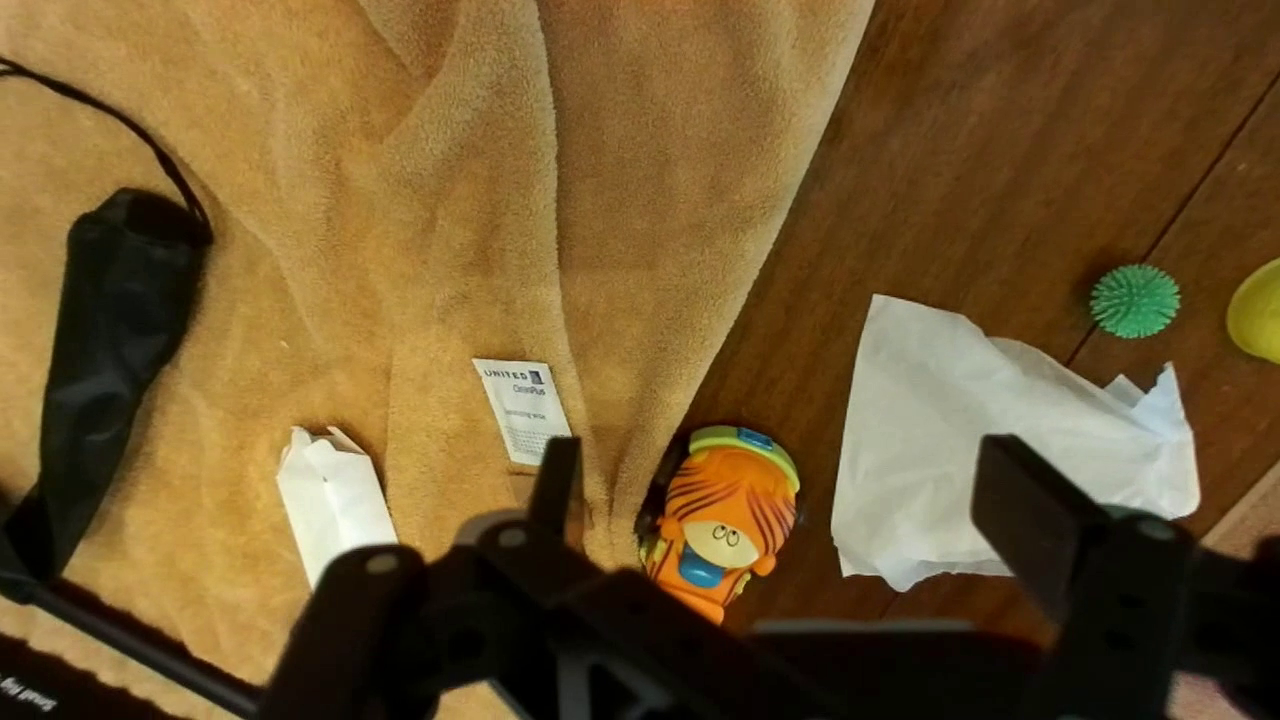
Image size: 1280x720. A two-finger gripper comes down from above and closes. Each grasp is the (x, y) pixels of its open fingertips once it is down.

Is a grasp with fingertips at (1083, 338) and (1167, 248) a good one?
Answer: Yes

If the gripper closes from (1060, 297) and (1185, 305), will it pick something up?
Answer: Yes

